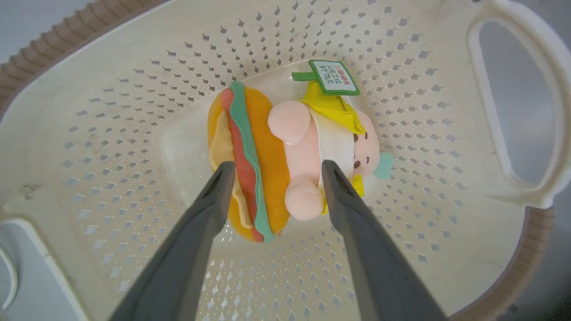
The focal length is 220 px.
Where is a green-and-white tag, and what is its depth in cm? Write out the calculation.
Position in the image: (334, 76)
Opposite edges: (291, 74), (353, 79)
Span in pixels = √((353 - 291)² + (79 - 74)²) = 62 px
Actual span ≈ 5.9 cm
Distance = focal length × actual span / span in pixels = 220 × 5.9 / 62 = 20.9 cm
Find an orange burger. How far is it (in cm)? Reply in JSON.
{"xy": [259, 151], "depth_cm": 17.4}
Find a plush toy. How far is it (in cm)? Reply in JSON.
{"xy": [285, 160], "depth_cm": 18.1}
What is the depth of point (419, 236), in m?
0.18
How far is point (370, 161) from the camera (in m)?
0.21
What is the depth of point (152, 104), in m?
0.20
